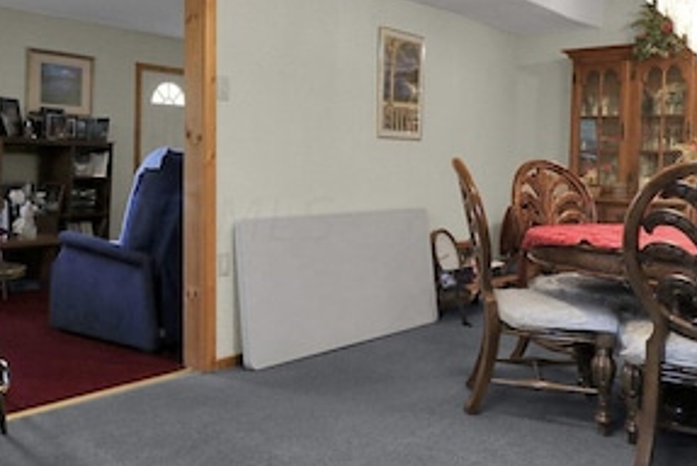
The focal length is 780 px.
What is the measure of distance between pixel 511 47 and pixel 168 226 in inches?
139

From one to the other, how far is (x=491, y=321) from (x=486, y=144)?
10.1 ft

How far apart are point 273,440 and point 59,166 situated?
4248 mm

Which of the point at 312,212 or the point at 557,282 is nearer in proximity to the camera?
the point at 557,282

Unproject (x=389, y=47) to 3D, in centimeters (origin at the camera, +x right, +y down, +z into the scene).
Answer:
(22, -114, 492)

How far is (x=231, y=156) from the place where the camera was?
3751mm

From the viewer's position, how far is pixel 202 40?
3.54m

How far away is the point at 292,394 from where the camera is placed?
11.1 feet

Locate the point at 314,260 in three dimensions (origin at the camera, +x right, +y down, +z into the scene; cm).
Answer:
(-20, 15, 422)

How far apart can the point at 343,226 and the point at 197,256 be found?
3.58ft

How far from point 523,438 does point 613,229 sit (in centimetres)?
91

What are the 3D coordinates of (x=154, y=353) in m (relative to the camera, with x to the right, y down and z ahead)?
(-1.01, 0.63, 3.96)

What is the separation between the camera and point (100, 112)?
682cm

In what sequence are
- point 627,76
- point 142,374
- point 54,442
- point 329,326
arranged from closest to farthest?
1. point 54,442
2. point 142,374
3. point 329,326
4. point 627,76

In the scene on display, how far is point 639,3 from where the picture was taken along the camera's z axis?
19.5 ft

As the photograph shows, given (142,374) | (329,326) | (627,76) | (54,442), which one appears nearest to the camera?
(54,442)

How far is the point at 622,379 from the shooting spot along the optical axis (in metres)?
2.91

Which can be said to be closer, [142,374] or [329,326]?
[142,374]

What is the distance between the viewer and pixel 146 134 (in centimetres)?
734

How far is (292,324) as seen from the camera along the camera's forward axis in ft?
13.2

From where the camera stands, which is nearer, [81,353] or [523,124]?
[81,353]

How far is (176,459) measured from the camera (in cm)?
252

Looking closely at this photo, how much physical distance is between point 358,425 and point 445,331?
6.39 ft
